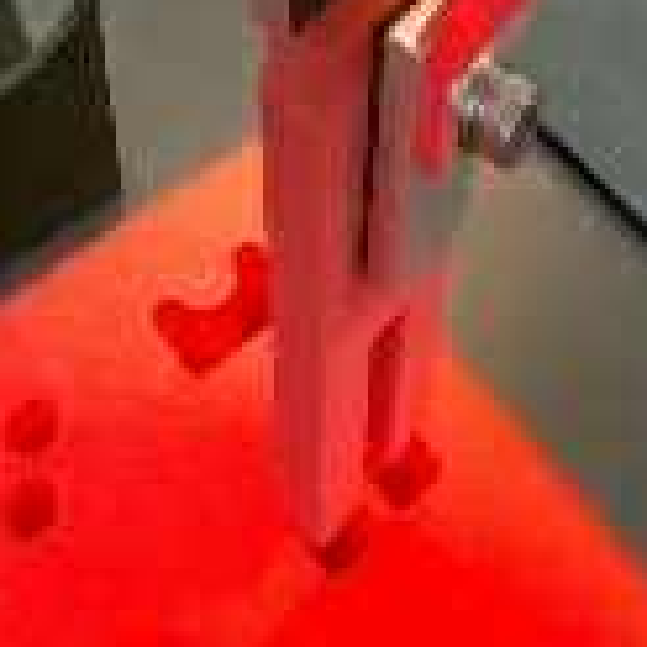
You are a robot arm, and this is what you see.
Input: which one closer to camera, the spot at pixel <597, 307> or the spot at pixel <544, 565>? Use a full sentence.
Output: Between the spot at pixel <597, 307> and the spot at pixel <544, 565>, the lens is nearest to the spot at pixel <544, 565>.
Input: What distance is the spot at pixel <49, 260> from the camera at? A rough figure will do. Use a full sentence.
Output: Measured from the camera, the spot at pixel <49, 260> is 333 mm away.
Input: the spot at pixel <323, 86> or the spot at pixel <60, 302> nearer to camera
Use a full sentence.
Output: Comparing the spot at pixel <323, 86> and the spot at pixel <60, 302>, the smaller distance from the camera belongs to the spot at pixel <323, 86>.
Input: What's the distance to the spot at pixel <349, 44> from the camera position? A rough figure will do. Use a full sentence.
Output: In camera coordinates, the spot at pixel <349, 44> has a depth of 121 mm.
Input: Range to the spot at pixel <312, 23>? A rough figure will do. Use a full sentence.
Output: Relative to the camera, the spot at pixel <312, 23> sits at a depth of 123 mm.
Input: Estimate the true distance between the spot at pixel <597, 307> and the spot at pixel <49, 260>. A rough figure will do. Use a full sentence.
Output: The distance from the spot at pixel <597, 307> to the spot at pixel <49, 260> is 222 mm.
